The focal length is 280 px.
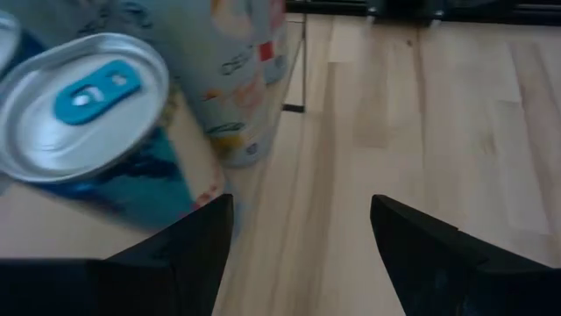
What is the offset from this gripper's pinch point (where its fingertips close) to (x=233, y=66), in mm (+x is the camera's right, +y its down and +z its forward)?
(-33, -64, 25)

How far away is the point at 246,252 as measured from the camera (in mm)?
334

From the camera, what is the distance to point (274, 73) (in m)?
0.24

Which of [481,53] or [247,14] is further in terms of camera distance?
[481,53]

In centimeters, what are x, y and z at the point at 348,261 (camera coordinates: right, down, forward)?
(7.5, 11.4, 32.1)

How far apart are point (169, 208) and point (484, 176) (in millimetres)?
384

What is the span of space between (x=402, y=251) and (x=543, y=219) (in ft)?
1.19

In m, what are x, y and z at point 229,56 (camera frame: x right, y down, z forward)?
(-0.024, -0.047, 0.129)

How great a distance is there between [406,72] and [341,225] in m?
0.27

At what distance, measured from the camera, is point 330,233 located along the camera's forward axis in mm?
337

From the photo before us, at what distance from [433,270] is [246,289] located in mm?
281

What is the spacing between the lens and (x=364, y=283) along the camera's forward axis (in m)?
0.31

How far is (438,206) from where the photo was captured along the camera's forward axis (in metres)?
0.34

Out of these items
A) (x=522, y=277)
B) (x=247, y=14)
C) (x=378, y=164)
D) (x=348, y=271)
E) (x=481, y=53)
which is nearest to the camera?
(x=522, y=277)

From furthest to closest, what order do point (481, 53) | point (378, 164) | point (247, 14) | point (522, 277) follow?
1. point (481, 53)
2. point (378, 164)
3. point (247, 14)
4. point (522, 277)

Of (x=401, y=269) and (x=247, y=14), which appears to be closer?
(x=401, y=269)

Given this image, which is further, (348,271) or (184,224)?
(348,271)

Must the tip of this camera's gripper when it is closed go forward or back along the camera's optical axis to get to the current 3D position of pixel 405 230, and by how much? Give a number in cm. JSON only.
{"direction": "back", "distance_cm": 2.7}

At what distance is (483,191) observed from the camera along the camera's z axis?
0.35 metres

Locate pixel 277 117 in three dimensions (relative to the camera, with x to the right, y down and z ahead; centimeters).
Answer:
(-0.4, -3.8, 24.5)

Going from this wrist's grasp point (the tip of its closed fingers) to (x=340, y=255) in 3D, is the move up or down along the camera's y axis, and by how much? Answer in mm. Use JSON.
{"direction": "down", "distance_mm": 89}

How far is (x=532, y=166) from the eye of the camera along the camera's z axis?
1.167 ft

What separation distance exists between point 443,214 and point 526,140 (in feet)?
0.54

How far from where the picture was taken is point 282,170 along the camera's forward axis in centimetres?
37.9

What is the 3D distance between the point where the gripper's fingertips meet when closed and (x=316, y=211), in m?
0.25

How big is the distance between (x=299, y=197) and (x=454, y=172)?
0.659 feet

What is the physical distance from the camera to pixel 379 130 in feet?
1.30
